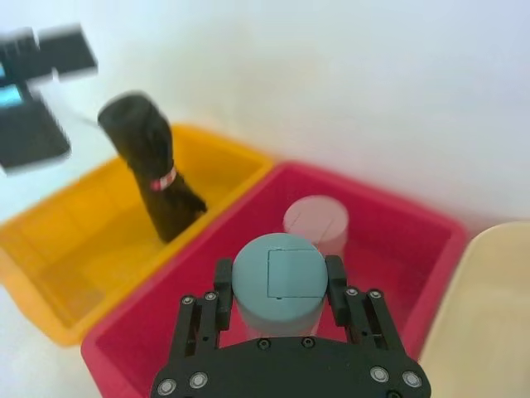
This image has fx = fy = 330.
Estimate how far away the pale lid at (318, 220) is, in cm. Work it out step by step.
True size ~ 5.1 cm
Endpoints: (291, 204), (346, 236)
Size in the image = sqrt((346 - 291)**2 + (236 - 204)**2) = 64 px
Depth = focal length * true size / size in the image = 330 * 5.1 / 64 = 26.3 cm
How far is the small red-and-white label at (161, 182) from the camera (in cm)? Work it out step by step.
True size ~ 2.6 cm
Endpoints: (152, 189), (175, 173)
Size in the image = sqrt((175 - 152)**2 + (189 - 173)**2) = 28 px
Depth = focal length * true size / size in the image = 330 * 2.6 / 28 = 30.6 cm
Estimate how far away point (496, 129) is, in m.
0.220
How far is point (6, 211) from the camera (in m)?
0.449
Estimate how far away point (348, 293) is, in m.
0.149
